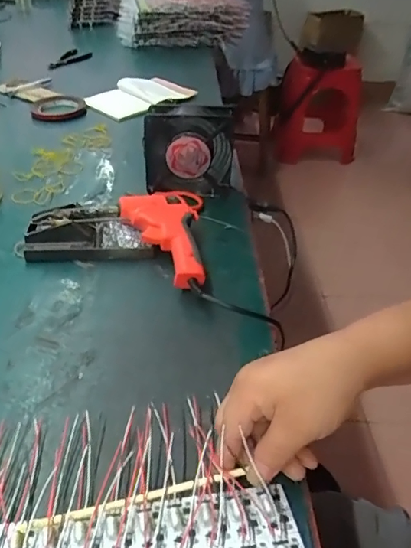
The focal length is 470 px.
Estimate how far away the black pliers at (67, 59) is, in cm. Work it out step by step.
Edges: (47, 66), (92, 53)
Physical span across the view ~ 12.4 cm
Apparent span = sqrt((92 - 47)**2 + (66 - 53)**2) = 47 px
Depth = focal length * physical span / apparent span = 470 * 12.4 / 47 = 124.0 cm
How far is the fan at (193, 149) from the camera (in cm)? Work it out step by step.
Edges: (189, 103), (189, 191)
Physical span across the view ~ 12.2 cm
Apparent span = 191 - 103 = 88 px
Depth = focal length * physical span / apparent span = 470 * 12.2 / 88 = 65.2 cm
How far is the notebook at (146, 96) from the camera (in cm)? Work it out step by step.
Edges: (84, 99), (197, 92)
Physical span across the view ~ 24.2 cm
Apparent span = sqrt((197 - 84)**2 + (99 - 92)**2) = 113 px
Depth = focal length * physical span / apparent span = 470 * 24.2 / 113 = 100.7 cm
